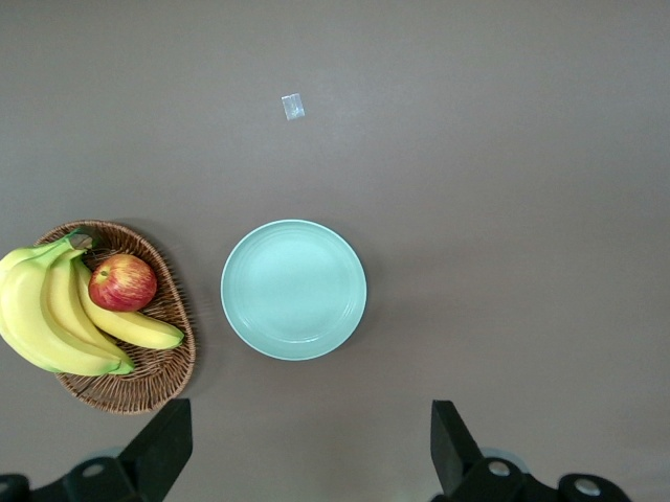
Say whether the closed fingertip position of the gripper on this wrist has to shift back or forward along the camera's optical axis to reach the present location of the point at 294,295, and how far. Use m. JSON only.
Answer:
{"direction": "forward", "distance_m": 0.408}

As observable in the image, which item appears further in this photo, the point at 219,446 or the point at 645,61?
the point at 219,446

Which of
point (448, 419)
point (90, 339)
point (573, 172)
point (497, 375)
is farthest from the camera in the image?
point (497, 375)

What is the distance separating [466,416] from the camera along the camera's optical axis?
615 millimetres

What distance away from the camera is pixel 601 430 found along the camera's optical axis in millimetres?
621

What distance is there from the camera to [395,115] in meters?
0.532

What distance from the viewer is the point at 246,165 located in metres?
0.543

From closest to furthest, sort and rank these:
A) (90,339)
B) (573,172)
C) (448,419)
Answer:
1. (448,419)
2. (90,339)
3. (573,172)

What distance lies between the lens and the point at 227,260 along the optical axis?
541mm

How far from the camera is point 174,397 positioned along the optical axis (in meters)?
0.573

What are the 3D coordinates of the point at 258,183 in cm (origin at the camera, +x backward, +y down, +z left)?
(-54.7, -9.7, 10.8)

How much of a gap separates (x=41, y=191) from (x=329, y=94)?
0.412m

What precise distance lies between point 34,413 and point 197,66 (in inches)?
22.25

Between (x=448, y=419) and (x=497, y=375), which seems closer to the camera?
(x=448, y=419)

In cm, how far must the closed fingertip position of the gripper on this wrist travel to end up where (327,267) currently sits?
40.4

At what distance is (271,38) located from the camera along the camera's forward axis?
1.685 feet

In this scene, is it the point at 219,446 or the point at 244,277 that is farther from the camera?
the point at 219,446

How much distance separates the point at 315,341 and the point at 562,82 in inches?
18.89

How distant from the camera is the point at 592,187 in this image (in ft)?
1.812

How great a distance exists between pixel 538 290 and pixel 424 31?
0.385 m

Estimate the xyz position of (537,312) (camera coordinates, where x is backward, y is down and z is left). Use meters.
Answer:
(-0.585, 0.082, -0.289)

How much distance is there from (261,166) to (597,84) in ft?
1.494

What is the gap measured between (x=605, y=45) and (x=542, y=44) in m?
0.081

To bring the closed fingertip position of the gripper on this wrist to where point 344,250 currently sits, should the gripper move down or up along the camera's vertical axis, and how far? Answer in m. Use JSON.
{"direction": "up", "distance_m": 0.069}

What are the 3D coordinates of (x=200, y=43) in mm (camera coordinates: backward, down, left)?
(-514, -271, 176)

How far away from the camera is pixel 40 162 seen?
1.770 ft

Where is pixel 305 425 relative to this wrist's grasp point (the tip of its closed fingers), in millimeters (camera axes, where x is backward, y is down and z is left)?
(-451, 196, 40)
